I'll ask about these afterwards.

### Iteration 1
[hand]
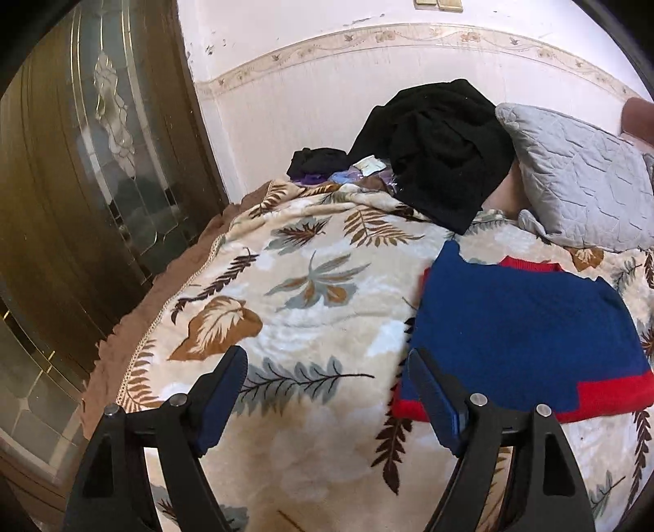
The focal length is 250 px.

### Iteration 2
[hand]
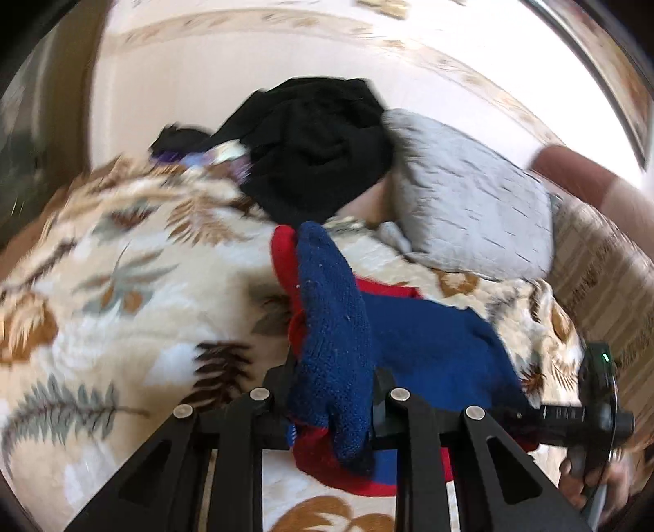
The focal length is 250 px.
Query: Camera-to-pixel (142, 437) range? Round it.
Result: 0.13 m
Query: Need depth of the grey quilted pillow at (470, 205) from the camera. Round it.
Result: 0.46 m
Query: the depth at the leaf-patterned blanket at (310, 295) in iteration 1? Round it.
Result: 0.38 m
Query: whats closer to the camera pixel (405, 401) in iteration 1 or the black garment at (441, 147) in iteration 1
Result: pixel (405, 401) in iteration 1
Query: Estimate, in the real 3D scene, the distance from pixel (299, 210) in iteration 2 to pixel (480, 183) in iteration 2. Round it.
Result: 0.42 m
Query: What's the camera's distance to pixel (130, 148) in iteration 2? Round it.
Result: 0.69 m
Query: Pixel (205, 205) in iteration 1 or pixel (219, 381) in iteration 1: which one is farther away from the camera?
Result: pixel (205, 205) in iteration 1
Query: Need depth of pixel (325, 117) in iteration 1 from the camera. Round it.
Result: 0.81 m
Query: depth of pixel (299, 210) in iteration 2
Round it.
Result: 0.47 m
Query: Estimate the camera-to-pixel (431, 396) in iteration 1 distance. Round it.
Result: 0.08 m
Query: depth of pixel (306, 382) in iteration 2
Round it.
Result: 0.07 m
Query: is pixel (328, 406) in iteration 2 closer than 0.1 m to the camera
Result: yes
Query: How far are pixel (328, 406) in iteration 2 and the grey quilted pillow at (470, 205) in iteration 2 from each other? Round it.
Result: 0.53 m
